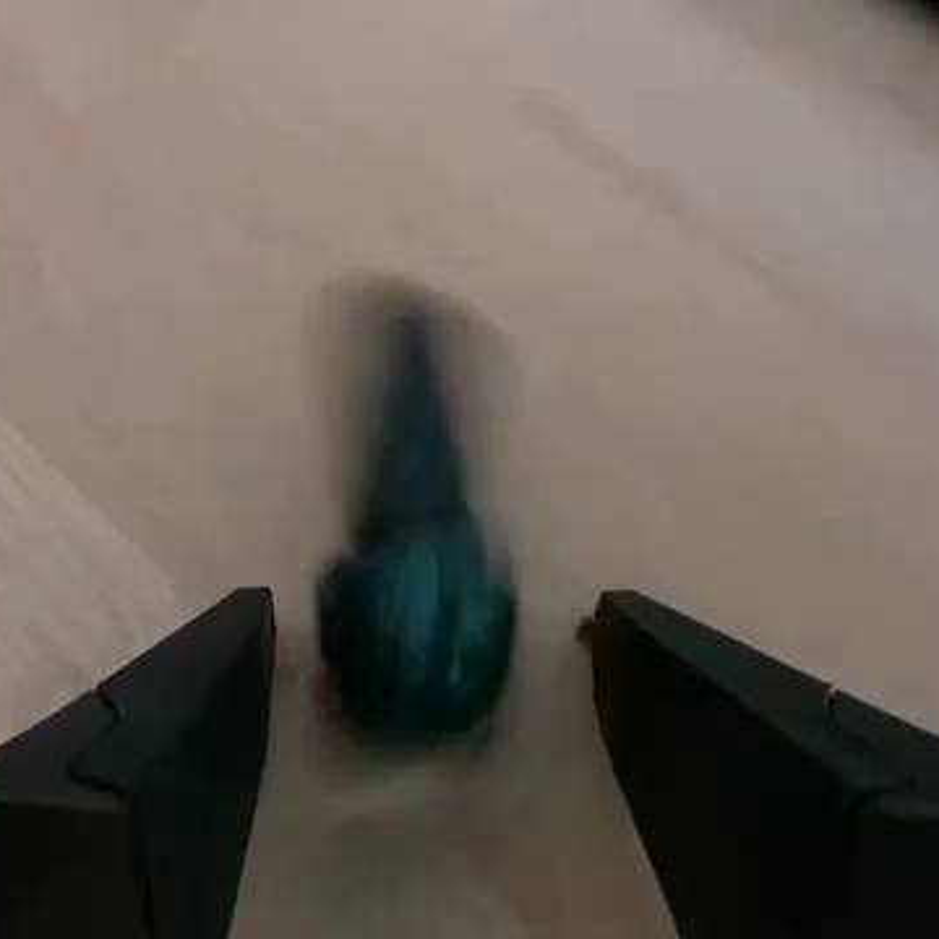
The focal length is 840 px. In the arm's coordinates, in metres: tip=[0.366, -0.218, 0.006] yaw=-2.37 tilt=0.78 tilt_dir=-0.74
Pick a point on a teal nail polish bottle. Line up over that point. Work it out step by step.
Teal nail polish bottle: at (416, 627)
Going straight down, the gripper lands at: (427, 617)
Gap right in the picture ≈ -0.001 m
Gap up in the picture ≈ -0.001 m
Picture right, in the arm's axes = (cos(yaw), sin(yaw)) = (cos(-2.37), sin(-2.37)) = (-0.717, -0.697)
Picture up, in the arm's axes = (-sin(yaw), cos(yaw)) = (0.697, -0.717)
Move = gap right × picture right + gap up × picture up = -0.001 × (-0.717, -0.697) + (-0.001) × (0.697, -0.717) = (0.000, 0.001) m
Goal = tip + move = (0.366, -0.218) + (0.000, 0.001) = (0.366, -0.217) m
Length of the move = √(0.000² + 0.001²) = 0.001 m
Lined up before the move (within 0.02 m)? 0.001 < 0.02, so yes
